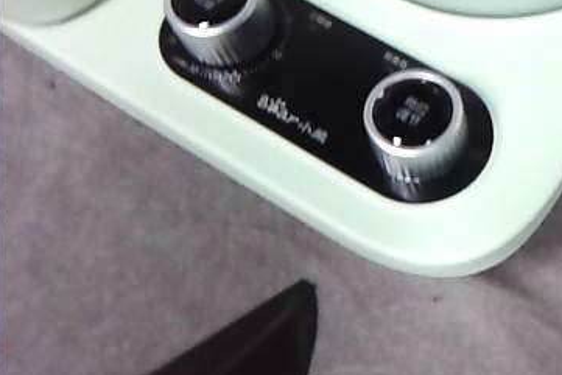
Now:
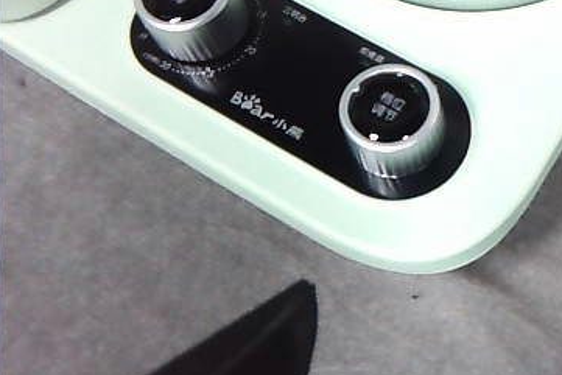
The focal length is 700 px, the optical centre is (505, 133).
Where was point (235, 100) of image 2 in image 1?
[262, 103]
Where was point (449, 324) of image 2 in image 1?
[469, 328]
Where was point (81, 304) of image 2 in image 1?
[108, 303]
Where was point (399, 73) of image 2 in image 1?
[423, 79]
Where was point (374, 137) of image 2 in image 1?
[397, 141]
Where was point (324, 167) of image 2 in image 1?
[348, 170]
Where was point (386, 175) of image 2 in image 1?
[409, 178]
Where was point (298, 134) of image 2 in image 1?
[322, 137]
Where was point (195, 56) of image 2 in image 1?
[222, 60]
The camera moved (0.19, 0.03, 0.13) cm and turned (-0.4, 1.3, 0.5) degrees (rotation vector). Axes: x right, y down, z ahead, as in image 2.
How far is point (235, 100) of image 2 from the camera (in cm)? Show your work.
Same point in image 1: (262, 103)
Lens distortion: small
With the camera's turn undone = (262, 103) rotated by (0.4, -1.3, -0.5) degrees = (244, 100)
Shift in x = 244 − 235 = 9 px, too small to triangulate
Estimated depth ≈ 24.9 cm
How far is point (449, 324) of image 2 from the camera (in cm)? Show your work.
Same point in image 1: (469, 328)
Lens distortion: small
With the camera's turn undone = (469, 328) rotated by (0.4, -1.3, -0.5) degrees = (455, 323)
Shift in x = 455 − 449 = 6 px, too small to triangulate
Estimated depth ≈ 27.2 cm
